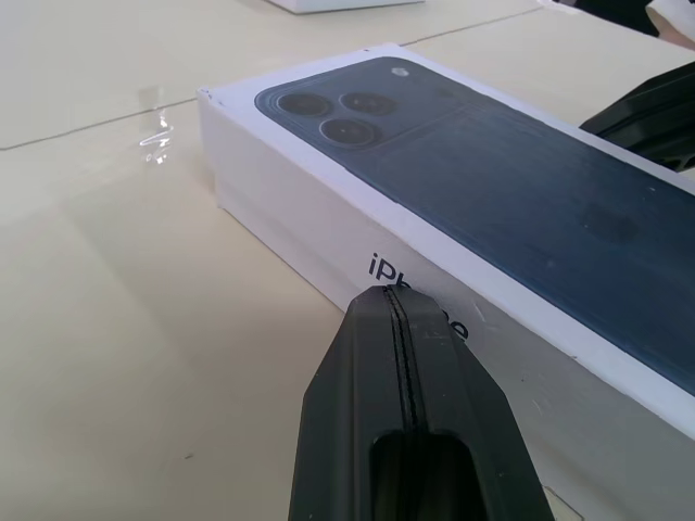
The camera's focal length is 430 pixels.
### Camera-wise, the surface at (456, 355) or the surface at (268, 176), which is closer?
the surface at (456, 355)

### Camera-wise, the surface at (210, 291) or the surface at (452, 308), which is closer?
the surface at (452, 308)

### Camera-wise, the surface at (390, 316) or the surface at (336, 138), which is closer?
the surface at (390, 316)

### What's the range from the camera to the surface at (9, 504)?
3.2 inches

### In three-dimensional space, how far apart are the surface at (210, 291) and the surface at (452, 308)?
2.8 inches

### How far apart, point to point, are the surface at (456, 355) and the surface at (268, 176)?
2.9 inches

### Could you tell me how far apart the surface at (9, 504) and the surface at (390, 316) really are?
3.2 inches

